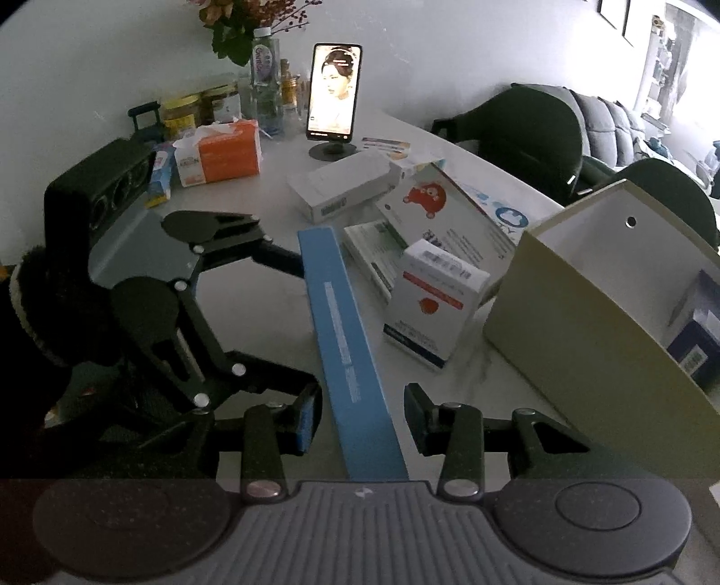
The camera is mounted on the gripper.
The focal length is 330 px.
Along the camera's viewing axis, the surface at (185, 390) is 5.2 inches out.
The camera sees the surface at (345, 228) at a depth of 13.6 inches.
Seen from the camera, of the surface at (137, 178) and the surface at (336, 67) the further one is the surface at (336, 67).
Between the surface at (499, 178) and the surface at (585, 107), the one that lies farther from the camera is the surface at (585, 107).
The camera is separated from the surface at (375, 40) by 27.6 inches.
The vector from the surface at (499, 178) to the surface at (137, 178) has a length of 20.7 inches.
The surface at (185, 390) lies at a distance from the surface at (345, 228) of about 9.9 inches.
